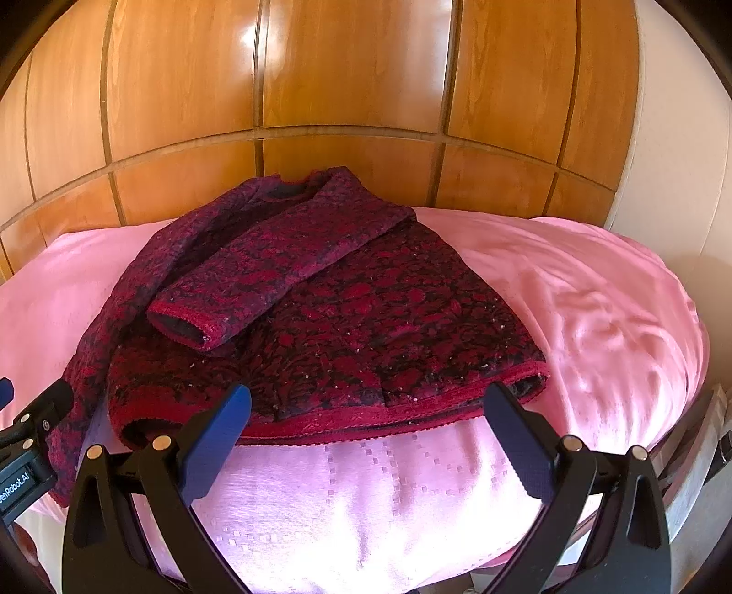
(1) What's the camera depth reading for pixel (547, 350) (millimetres)?
Solution: 226 mm.
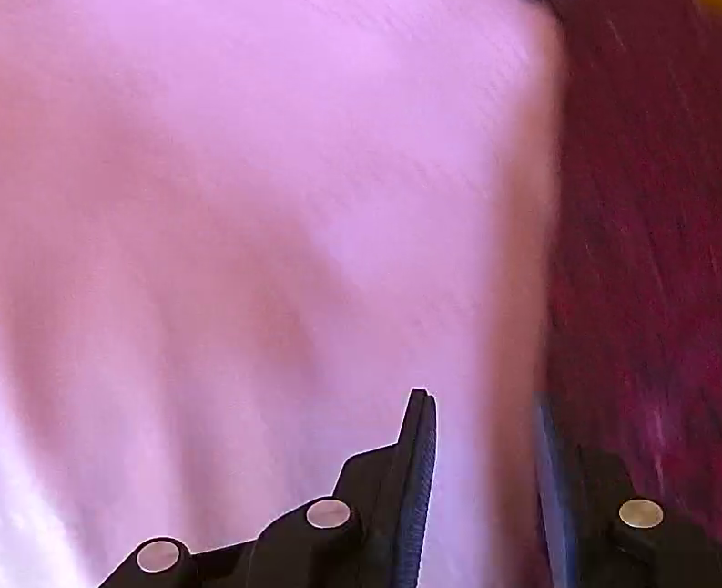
(2) What's the camera depth reading for pixel (275, 411) (millimetres)?
Solution: 149 mm.
